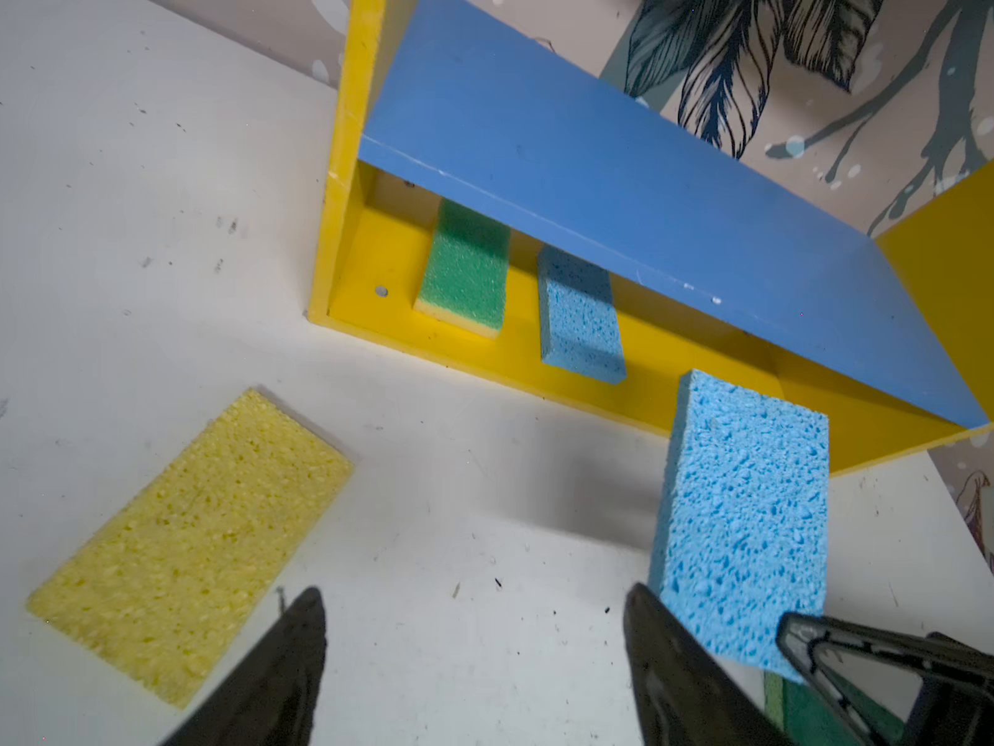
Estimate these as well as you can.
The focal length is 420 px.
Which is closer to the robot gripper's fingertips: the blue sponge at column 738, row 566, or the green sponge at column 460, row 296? blue sponge
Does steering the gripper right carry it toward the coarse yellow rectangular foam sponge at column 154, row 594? No.
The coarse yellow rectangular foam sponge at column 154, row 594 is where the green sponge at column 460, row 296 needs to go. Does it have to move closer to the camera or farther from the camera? closer
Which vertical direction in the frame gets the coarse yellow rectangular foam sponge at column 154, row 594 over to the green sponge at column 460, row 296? up
